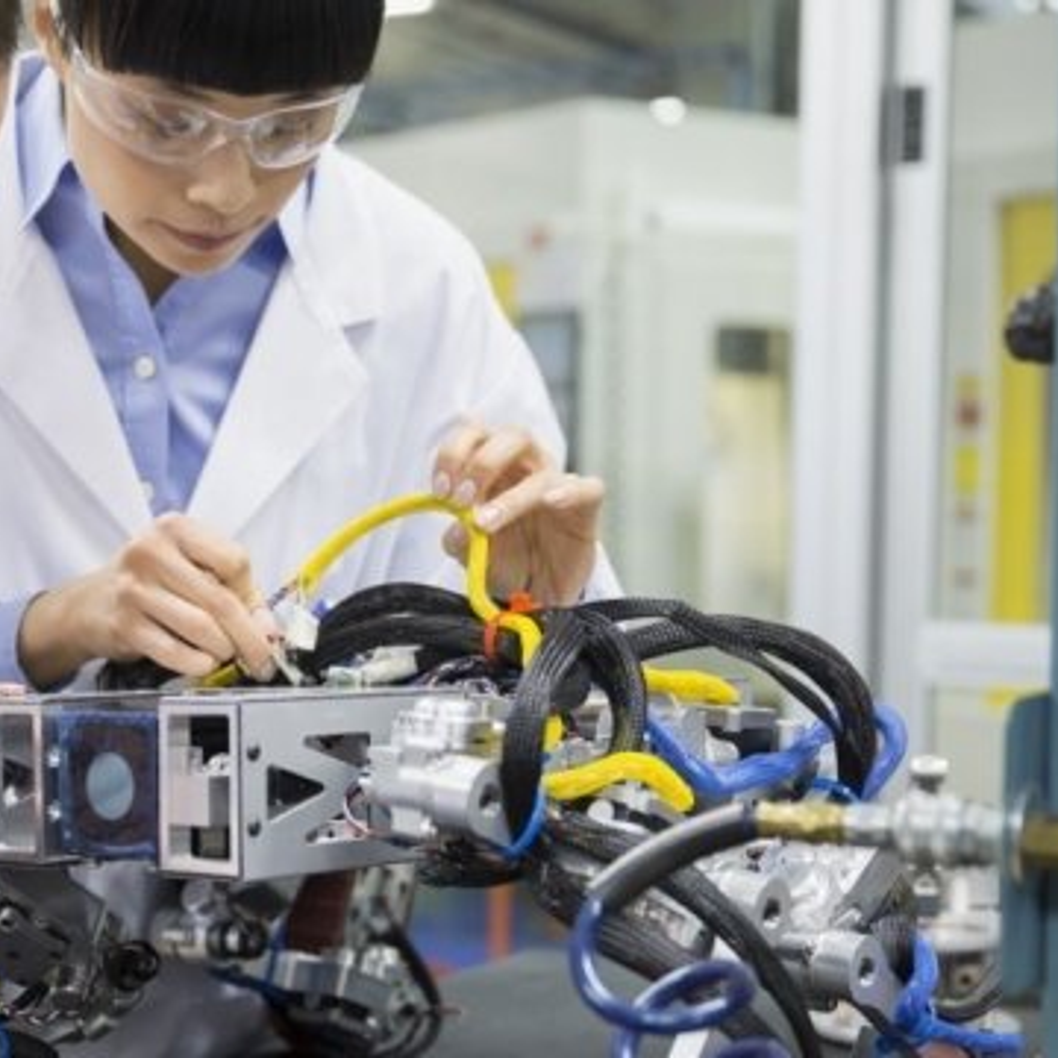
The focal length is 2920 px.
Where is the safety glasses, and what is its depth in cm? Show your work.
Location: (204, 124)
Endpoints: (74, 101), (336, 136)
Size in pixels = √((336 - 74)² + (136 - 101)²) = 264 px
Physical size ≈ 14.0 cm
Distance = focal length × physical size / size in pixels = 2920 × 14.0 / 264 = 154.8 cm
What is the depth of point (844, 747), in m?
1.376
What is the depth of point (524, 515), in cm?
157.6
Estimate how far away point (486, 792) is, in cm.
124.0
